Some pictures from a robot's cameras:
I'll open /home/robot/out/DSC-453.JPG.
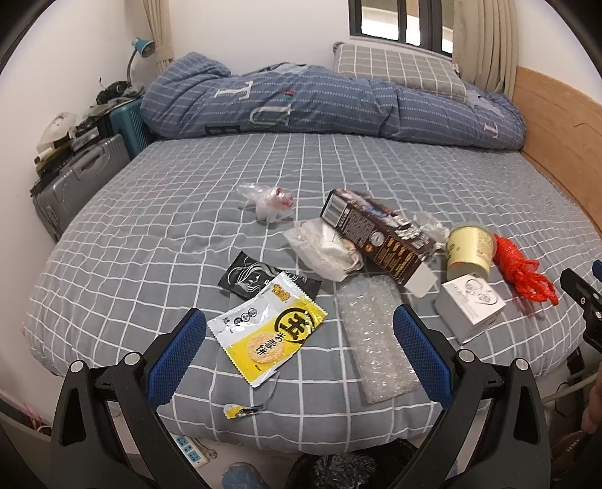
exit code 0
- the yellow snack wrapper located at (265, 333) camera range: 23 centimeters.
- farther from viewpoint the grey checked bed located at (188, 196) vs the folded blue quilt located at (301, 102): The folded blue quilt.
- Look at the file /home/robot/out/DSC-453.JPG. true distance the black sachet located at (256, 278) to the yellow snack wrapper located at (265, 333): 8 centimeters.
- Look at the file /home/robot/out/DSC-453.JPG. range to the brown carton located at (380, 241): 27 centimeters.
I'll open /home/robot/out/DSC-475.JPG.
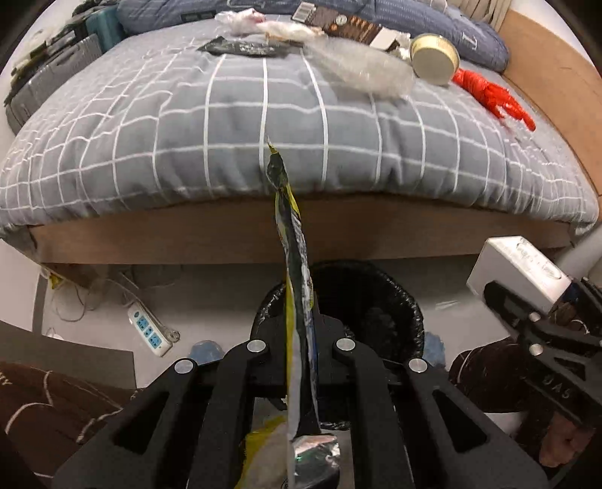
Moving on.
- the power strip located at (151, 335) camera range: 51 centimeters.
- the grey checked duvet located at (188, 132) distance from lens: 16 centimeters.
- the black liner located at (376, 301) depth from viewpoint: 42 centimeters.
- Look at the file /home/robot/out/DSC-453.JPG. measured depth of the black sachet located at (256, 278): 29 centimeters.
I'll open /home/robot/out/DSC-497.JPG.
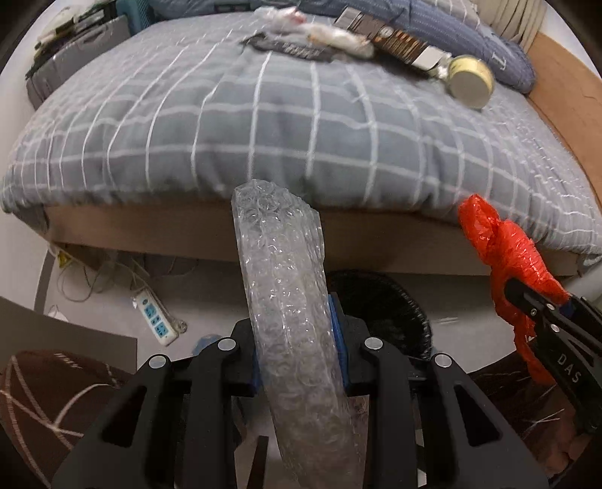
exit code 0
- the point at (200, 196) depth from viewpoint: 19 centimeters.
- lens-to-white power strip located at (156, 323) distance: 52 centimeters.
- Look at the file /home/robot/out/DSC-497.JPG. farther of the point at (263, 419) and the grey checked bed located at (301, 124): The point at (263, 419).
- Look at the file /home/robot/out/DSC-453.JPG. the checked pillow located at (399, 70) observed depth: 73 centimeters.
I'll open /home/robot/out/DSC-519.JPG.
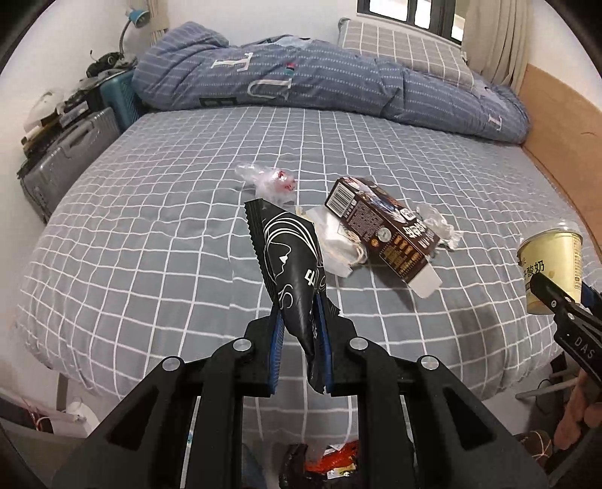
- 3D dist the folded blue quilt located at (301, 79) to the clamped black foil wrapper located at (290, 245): 75 centimeters.
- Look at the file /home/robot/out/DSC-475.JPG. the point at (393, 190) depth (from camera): 20 centimeters.
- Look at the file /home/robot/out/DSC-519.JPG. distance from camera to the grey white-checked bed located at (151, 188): 39 centimeters.
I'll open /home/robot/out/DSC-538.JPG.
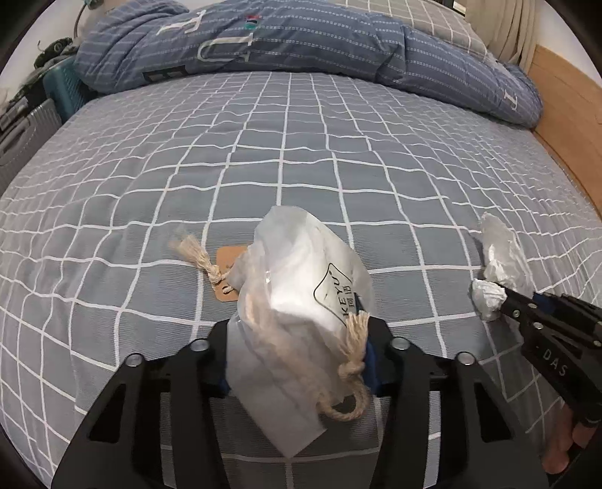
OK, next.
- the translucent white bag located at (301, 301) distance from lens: 8 centimeters.
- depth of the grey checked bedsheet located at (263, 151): 21 centimeters.
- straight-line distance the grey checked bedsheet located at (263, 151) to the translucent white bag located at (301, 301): 18 centimeters.
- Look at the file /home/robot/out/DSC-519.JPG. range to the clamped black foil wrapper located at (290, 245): 11 centimeters.
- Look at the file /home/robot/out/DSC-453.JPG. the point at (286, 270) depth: 31 centimeters.
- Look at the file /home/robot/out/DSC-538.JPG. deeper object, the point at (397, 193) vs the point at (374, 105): The point at (374, 105).
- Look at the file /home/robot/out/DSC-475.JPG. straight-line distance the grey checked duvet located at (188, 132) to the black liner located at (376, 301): 41 centimeters.
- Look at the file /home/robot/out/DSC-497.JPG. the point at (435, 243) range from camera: 29 centimeters.
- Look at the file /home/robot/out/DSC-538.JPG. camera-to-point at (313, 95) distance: 35 centimeters.
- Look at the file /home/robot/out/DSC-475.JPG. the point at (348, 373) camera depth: 7 centimeters.
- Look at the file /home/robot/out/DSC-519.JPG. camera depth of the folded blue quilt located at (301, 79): 61 centimeters.
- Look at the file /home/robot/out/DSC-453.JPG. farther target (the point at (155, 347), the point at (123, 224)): The point at (123, 224).
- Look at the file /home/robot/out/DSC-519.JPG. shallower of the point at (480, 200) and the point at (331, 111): The point at (480, 200).
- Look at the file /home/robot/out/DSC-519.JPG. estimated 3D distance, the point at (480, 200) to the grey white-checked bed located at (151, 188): 74 centimeters.
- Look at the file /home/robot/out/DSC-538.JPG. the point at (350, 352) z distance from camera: 8 centimeters.
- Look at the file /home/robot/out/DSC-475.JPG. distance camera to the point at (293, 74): 18 centimeters.
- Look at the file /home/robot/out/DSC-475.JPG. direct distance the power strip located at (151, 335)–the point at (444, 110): 75 centimeters.
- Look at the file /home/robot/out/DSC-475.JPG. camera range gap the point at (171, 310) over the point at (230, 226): 29 centimeters.
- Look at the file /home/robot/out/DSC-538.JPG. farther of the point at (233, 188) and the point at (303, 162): The point at (303, 162).
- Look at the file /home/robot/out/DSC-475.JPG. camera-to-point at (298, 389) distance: 6 centimeters.
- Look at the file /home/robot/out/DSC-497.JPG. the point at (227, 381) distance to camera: 6 centimeters.
